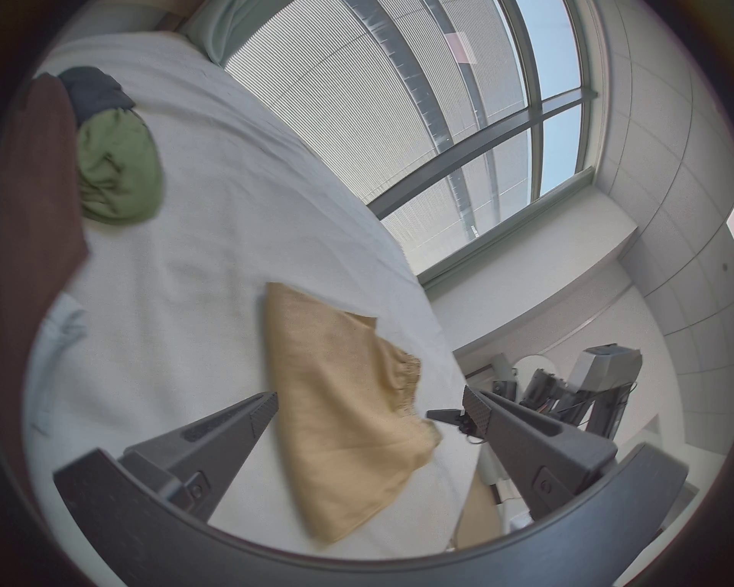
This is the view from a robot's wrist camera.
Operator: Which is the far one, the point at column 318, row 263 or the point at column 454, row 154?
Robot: The point at column 454, row 154
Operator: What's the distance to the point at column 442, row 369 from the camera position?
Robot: 665 mm
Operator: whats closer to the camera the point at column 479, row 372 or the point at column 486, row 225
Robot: The point at column 486, row 225
